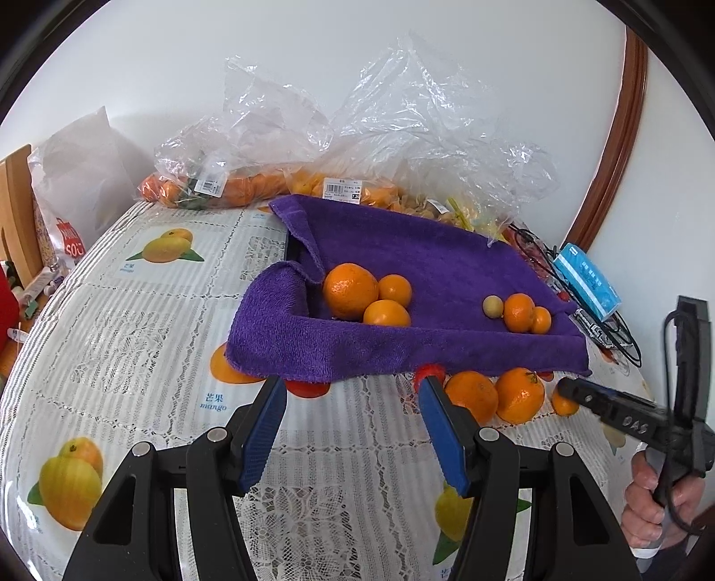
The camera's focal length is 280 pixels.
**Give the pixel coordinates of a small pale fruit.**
491,308

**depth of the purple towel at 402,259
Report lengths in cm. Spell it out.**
thirty-one centimetres

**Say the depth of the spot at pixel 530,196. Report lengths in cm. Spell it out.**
thirty-one centimetres

